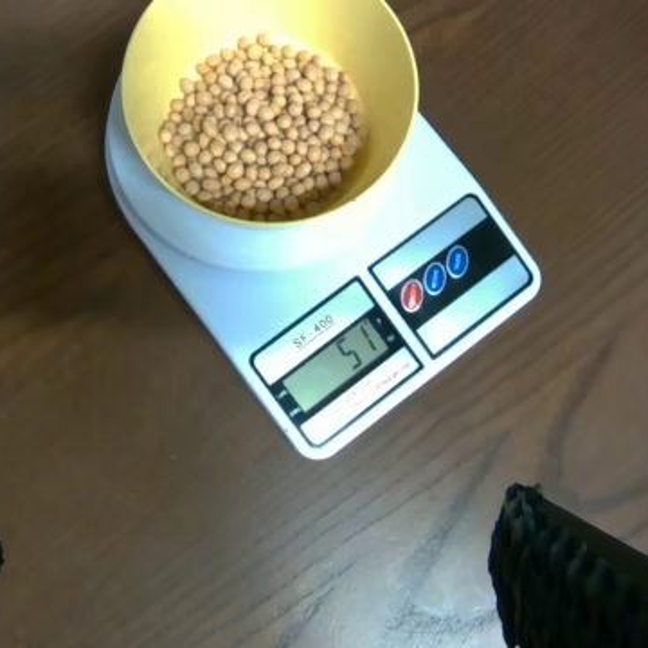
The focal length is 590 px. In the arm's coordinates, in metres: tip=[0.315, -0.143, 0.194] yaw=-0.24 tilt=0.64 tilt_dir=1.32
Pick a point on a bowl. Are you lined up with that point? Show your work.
Bowl: at (346, 29)
Spot straight below the gripper: (239, 465)
Gap right in the picture ≈ 0.047 m
Gap up in the picture ≈ 0.197 m
Picture right, in the arm's axes = (cos(yaw), sin(yaw)) = (cos(-0.24), sin(-0.24)) = (0.971, -0.238)
Picture up, in the arm's axes = (-sin(yaw), cos(yaw)) = (0.238, 0.971)
Move = gap right · picture right + gap up · picture up = 0.047 · (0.971, -0.238) + 0.197 · (0.238, 0.971) = (0.093, 0.180) m
Goal = tip + move = (0.315, -0.143) + (0.093, 0.180) = (0.408, 0.037) m
Distance to move = √(0.093² + 0.180²) = 0.203 m
Lined up (within 0.02 m)? 0.203 ≥ 0.02, so no
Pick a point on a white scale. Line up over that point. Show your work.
White scale: at (339, 330)
Spot straight below the gripper: (239, 465)
Gap right in the picture ≈ 0.048 m
Gap up in the picture ≈ 0.065 m
Picture right, in the arm's axes = (cos(yaw), sin(yaw)) = (cos(-0.24), sin(-0.24)) = (0.971, -0.238)
Picture up, in the arm's axes = (-sin(yaw), cos(yaw)) = (0.238, 0.971)
Move = gap right · picture right + gap up · picture up = 0.048 · (0.971, -0.238) + 0.065 · (0.238, 0.971) = (0.062, 0.052) m
Goal = tip + move = (0.315, -0.143) + (0.062, 0.052) = (0.377, -0.091) m
Distance to move = √(0.062² + 0.052²) = 0.081 m
Lined up already (within 0.02 m)? 0.081 ≥ 0.02, so no
